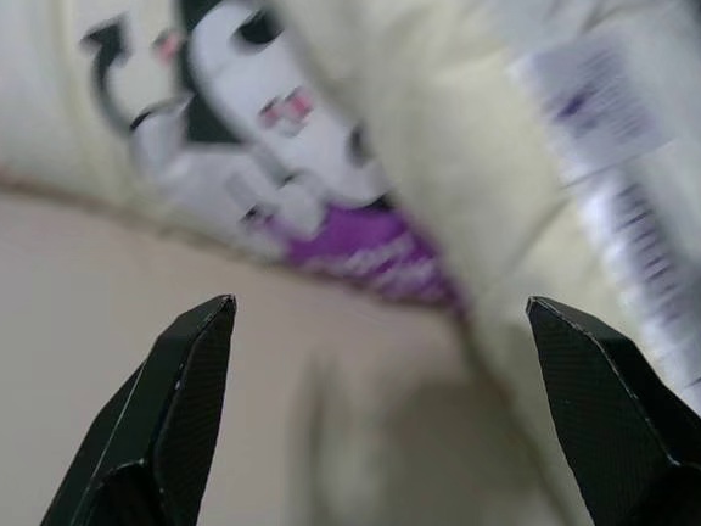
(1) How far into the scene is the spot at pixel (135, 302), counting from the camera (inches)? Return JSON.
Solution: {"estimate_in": 9.5}
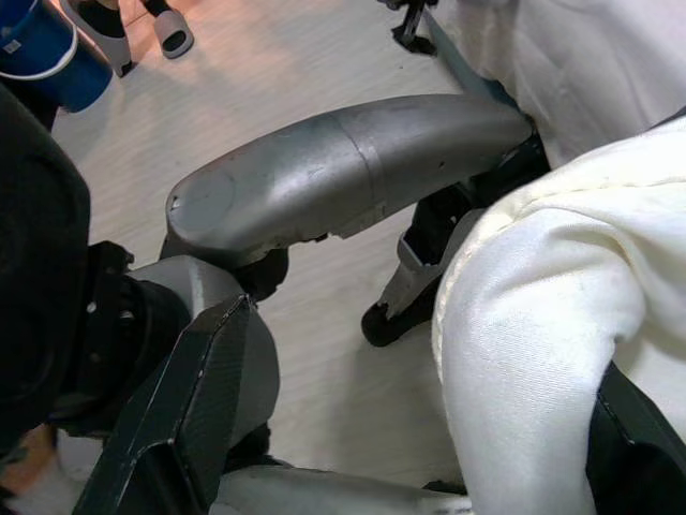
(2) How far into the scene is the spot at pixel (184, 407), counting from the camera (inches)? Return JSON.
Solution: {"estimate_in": 2.9}
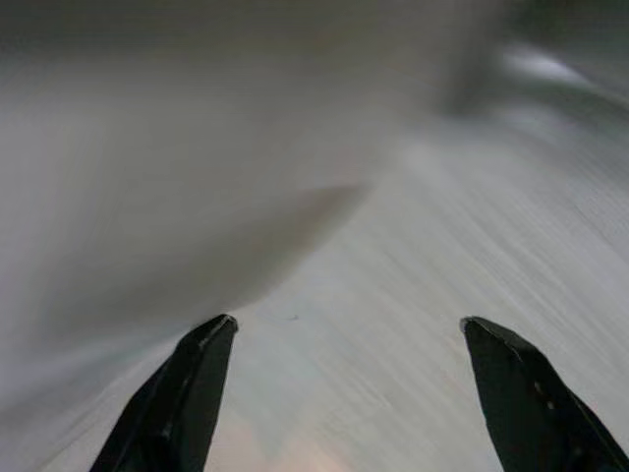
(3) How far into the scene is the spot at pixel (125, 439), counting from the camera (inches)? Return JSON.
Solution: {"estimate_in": 2.7}
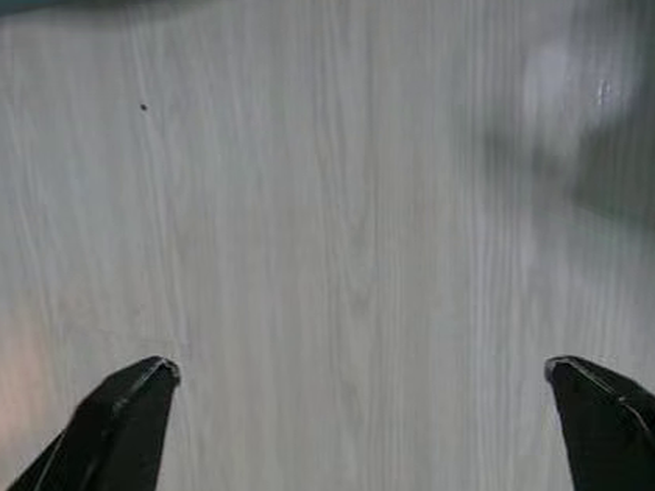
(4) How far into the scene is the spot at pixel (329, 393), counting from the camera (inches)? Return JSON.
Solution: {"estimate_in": 19.7}
